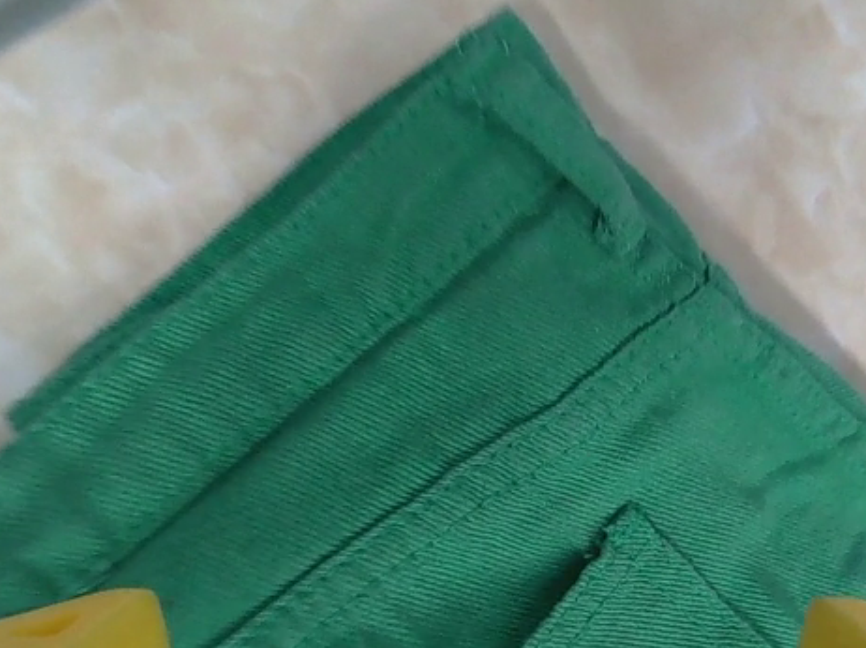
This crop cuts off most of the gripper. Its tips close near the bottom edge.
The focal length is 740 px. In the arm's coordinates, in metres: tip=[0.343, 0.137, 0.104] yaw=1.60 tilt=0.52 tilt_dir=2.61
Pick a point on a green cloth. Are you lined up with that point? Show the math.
Green cloth: pixel (482, 504)
Going straight down, the gripper lands at: (380, 499)
Error right in the picture: about 0.025 m
Error up in the picture: about -0.002 m
Picture right, in the arm's axes = (cos(yaw), sin(yaw)) = (cos(1.60), sin(1.60)) = (-0.029, 1.000)
Picture up, in the arm's axes = (-sin(yaw), cos(yaw)) = (-1.000, -0.029)
Move = error right * picture right + error up * picture up = 0.025 * (-0.029, 1.000) + (-0.002) * (-1.000, -0.029) = (0.001, 0.025) m
Target = tip + move = (0.343, 0.137) + (0.001, 0.025) = (0.344, 0.162) m
Distance to move = sqrt(0.001^2 + 0.025^2) = 0.025 m
Lined up (within 0.02 m)? 0.025 >= 0.02, so no
